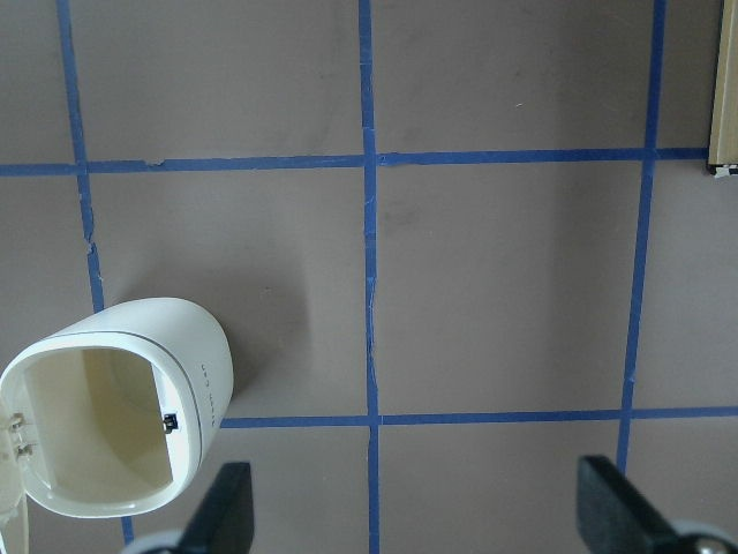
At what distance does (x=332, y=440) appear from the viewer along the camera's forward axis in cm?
50.4

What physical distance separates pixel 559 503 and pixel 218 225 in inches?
16.49

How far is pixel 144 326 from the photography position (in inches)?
14.65

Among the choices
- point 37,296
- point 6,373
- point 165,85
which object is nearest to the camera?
point 6,373

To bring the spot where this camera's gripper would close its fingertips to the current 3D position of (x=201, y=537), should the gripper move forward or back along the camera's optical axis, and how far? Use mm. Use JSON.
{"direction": "back", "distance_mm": 50}

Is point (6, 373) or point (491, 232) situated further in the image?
point (491, 232)

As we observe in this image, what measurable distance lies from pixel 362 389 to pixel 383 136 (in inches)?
8.96

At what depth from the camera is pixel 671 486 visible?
1.703 ft

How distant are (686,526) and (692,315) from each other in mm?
221

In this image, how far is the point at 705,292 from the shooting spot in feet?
1.565

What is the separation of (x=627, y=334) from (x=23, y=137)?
55.0cm

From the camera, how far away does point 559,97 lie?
1.444 feet

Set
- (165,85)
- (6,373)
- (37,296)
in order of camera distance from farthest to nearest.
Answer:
(37,296) > (165,85) > (6,373)

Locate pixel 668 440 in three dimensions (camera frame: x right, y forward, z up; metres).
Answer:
(0.280, 0.508, -0.160)

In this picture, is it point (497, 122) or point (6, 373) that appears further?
point (497, 122)

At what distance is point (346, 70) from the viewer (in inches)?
17.08

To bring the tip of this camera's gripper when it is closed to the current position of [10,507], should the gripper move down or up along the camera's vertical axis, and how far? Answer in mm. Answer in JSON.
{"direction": "down", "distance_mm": 91}

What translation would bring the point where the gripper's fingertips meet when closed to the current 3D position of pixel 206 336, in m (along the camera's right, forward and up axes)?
(-0.146, 0.265, 0.010)

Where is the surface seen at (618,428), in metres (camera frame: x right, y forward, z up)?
(0.230, 0.505, -0.147)

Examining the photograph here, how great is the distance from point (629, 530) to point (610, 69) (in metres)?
0.413

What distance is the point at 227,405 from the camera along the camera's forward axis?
0.496 metres

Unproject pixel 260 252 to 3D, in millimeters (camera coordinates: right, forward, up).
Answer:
(-101, 465, 19)

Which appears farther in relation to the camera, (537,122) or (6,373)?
(537,122)

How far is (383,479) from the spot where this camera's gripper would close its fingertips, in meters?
0.380

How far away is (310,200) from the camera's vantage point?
17.96 inches

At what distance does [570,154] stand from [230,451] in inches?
16.12

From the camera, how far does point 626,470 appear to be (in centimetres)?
51.5
